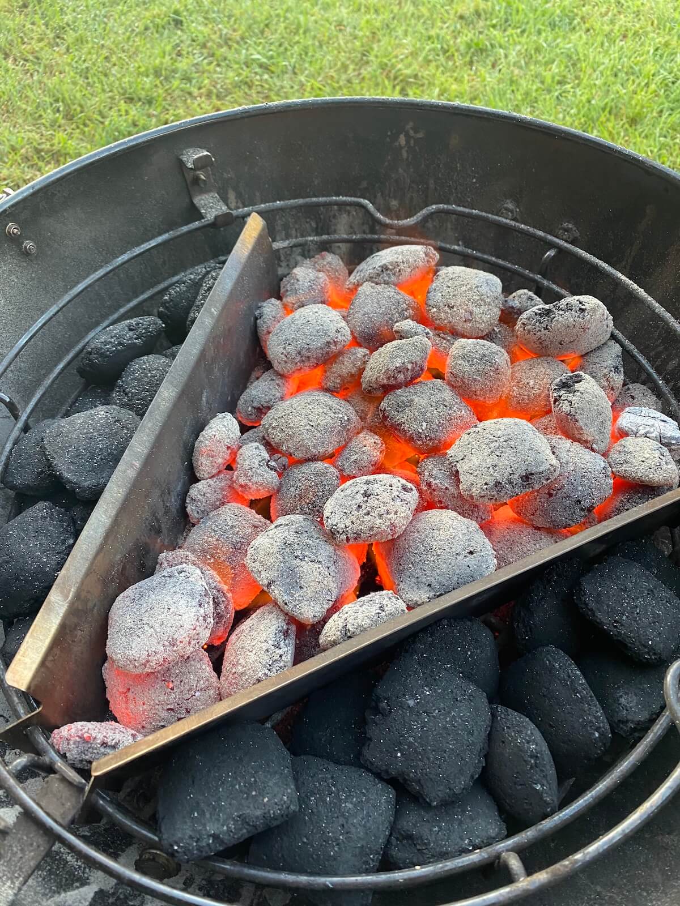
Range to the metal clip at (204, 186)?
roughly 534 mm
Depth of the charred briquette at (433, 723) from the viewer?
roughly 338 mm
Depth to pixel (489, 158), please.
roughly 529 mm
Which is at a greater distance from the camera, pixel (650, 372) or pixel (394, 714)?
pixel (650, 372)
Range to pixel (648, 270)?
roughly 491 mm
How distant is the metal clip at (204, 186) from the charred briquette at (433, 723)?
roughly 362 mm
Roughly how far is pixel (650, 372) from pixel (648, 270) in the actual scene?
roughly 63 mm
